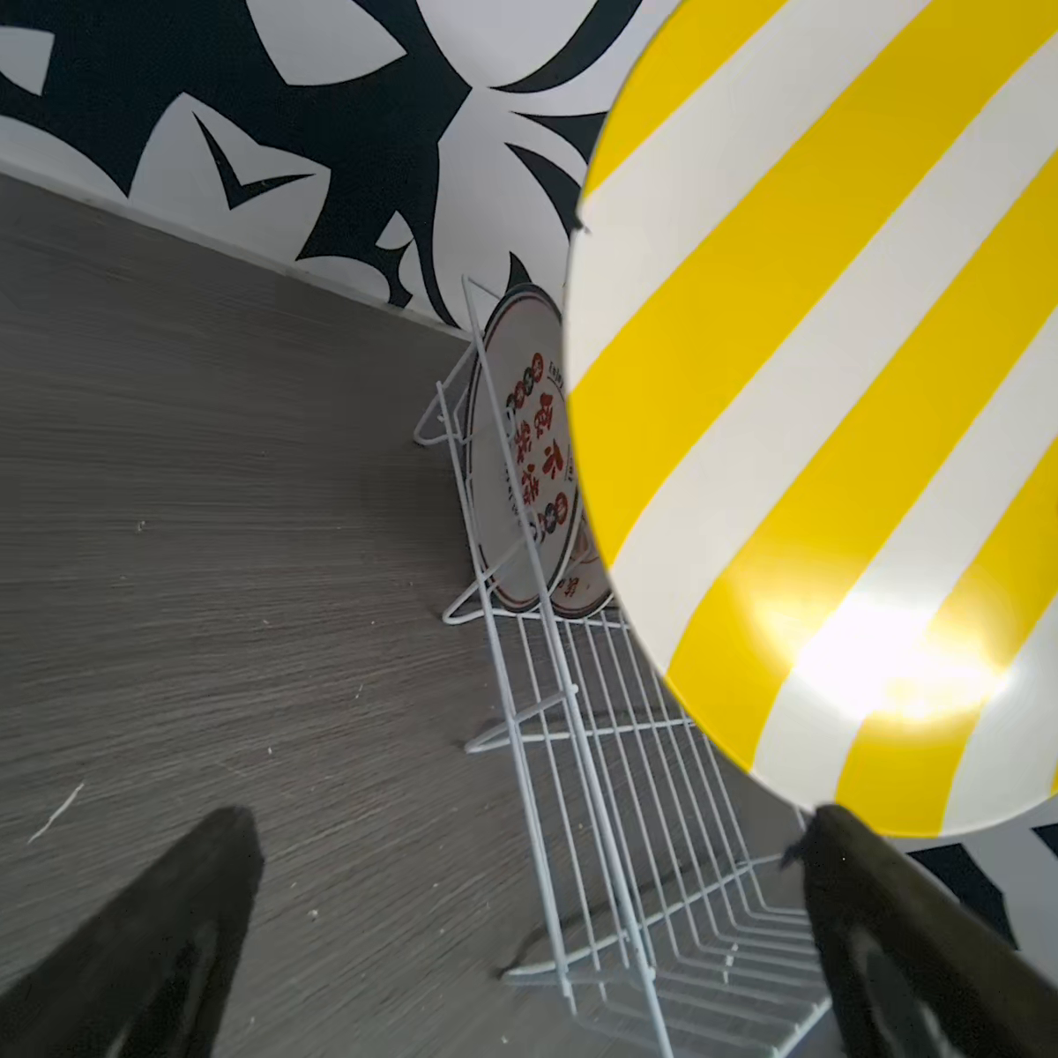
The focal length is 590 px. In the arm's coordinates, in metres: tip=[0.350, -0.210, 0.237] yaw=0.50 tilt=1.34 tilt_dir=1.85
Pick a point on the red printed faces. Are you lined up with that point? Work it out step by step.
Red printed faces: at (525, 457)
Going straight down, the gripper lands at: (102, 1010)
Offset right in the picture: about 0.112 m
Offset up in the picture: about 0.281 m
Picture right, in the arm's axes = (cos(yaw), sin(yaw)) = (cos(0.50), sin(0.50)) = (0.878, 0.479)
Picture up, in the arm's axes = (-sin(yaw), cos(yaw)) = (-0.479, 0.878)
Move = offset right * picture right + offset up * picture up = 0.112 * (0.878, 0.479) + 0.281 * (-0.479, 0.878) = (-0.036, 0.300) m
Goal = tip + move = (0.350, -0.210) + (-0.036, 0.300) = (0.314, 0.090) m
Length of the move = sqrt((-0.036)^2 + 0.300^2) = 0.302 m
Lined up (within 0.02 m)? 0.302 >= 0.02, so no
